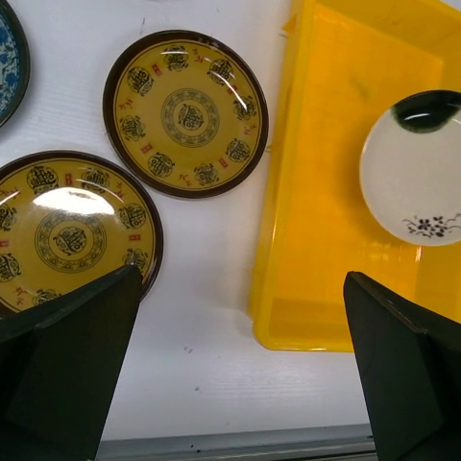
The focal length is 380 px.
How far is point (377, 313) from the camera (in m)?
0.11
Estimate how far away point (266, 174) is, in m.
0.39
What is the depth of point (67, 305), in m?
0.10
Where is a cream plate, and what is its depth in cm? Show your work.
Position in the image: (429, 182)
Endpoints: (435, 90), (435, 245)
Apparent size = 245 - 90 = 155 px
Actual size ≈ 15.1 cm
Depth = focal length * actual size / apparent size = 380 * 15.1 / 155 = 37.0 cm
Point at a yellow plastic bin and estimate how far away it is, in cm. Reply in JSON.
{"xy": [361, 55], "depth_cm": 42.7}
